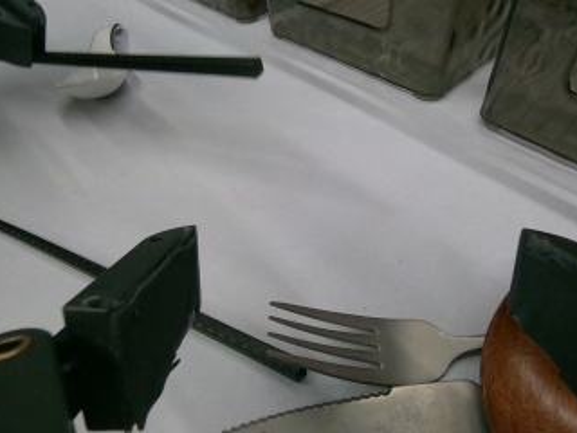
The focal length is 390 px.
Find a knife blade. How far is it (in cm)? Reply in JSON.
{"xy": [439, 406], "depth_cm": 11.9}
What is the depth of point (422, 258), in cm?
15.7
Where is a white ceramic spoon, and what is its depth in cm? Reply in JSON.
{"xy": [91, 83], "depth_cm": 23.8}
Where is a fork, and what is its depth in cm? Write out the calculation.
Location: (410, 352)
Edge pixels: (369, 383), (377, 317)
Apparent size = sqrt((377 - 369)^2 + (383 - 317)^2) = 66 px
Physical size: about 2.3 cm
Depth = focal length * physical size / apparent size = 390 * 2.3 / 66 = 13.6 cm
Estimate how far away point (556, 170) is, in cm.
18.2
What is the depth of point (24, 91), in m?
0.279
